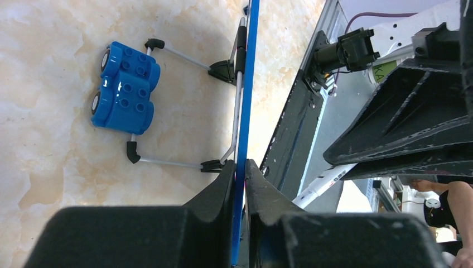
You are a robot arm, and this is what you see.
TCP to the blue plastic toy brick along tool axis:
0.091 m
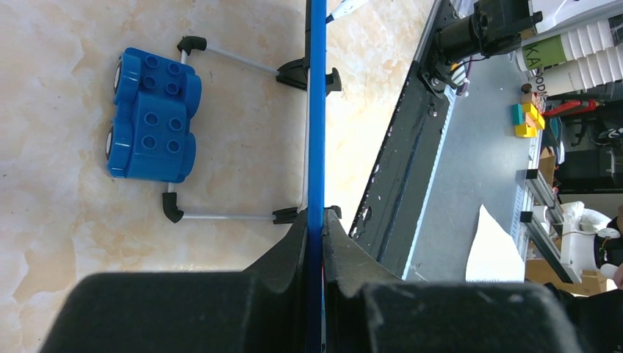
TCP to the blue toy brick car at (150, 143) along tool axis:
0.075 m
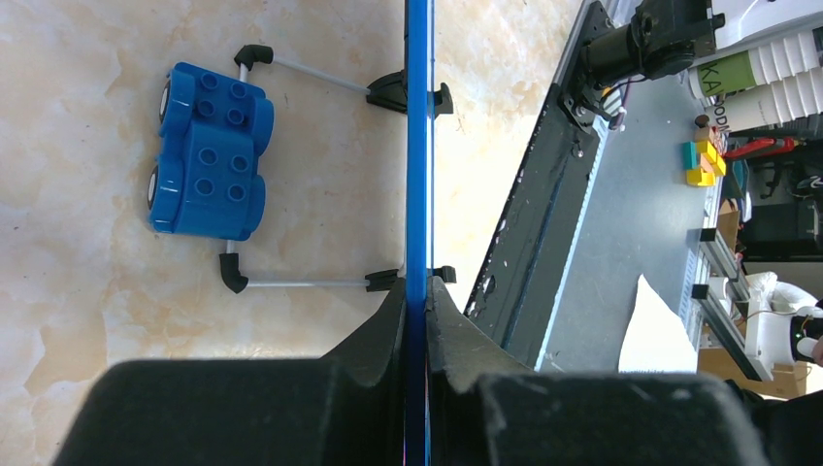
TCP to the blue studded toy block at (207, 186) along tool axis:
0.078 m
